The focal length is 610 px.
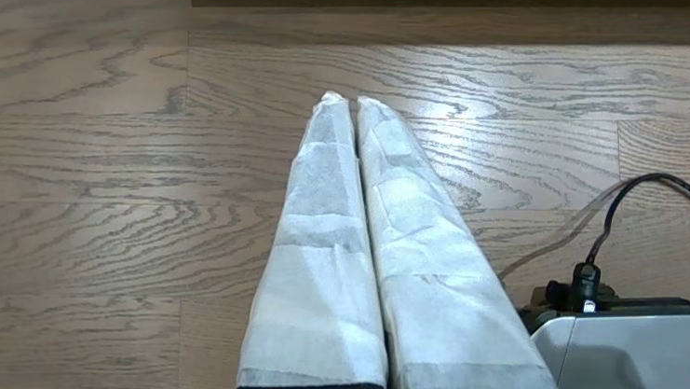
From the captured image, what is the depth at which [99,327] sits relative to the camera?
2.829ft

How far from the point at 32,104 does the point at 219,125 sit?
28.7 cm

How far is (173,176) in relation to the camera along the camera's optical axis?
2.870 ft

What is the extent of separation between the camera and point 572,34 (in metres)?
0.904

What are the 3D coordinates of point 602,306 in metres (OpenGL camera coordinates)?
(0.266, -0.115, -0.658)

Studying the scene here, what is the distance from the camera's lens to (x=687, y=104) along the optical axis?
0.905 metres

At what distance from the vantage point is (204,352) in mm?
870

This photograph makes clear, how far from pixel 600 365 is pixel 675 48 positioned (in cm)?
52.5

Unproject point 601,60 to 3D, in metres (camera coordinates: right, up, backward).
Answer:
(0.375, 0.199, -0.904)

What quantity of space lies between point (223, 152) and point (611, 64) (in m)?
0.584

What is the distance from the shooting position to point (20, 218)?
0.860m

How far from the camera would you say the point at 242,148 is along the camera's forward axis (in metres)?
0.881

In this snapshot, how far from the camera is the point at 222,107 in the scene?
881mm

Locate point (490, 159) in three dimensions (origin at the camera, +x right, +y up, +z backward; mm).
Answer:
(209, 53, -894)

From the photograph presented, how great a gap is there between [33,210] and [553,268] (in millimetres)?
761

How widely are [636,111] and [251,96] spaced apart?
562mm

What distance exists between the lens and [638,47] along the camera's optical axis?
906 millimetres

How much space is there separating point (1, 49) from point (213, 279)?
47.7 centimetres
